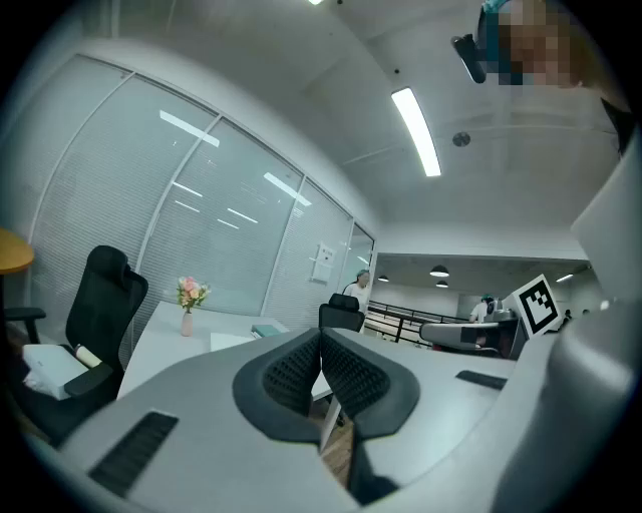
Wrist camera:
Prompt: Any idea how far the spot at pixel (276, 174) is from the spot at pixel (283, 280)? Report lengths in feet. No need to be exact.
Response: 4

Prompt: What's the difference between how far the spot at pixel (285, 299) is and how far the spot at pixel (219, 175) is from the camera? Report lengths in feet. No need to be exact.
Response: 2

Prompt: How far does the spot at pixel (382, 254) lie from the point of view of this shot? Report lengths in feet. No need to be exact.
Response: 11

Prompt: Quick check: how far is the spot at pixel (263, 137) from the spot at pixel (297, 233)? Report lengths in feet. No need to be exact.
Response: 4

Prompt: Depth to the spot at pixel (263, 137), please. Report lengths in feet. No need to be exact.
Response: 4

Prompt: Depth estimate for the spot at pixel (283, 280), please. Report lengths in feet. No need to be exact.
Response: 5

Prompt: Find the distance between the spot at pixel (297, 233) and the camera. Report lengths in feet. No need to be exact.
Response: 6

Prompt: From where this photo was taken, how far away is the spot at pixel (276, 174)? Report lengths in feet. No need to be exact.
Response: 5

